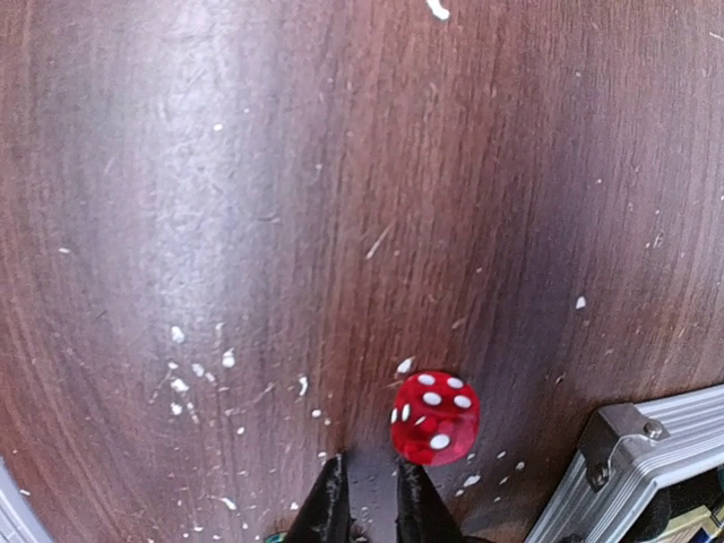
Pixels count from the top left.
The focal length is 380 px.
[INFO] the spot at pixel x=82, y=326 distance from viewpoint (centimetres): 7.9
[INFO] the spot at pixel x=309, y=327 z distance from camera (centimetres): 8.1
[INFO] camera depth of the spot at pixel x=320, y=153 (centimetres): 6.9
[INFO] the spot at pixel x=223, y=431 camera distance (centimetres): 9.0
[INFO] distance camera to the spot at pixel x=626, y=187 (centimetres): 7.4
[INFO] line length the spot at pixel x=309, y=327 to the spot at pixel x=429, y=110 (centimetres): 5.1
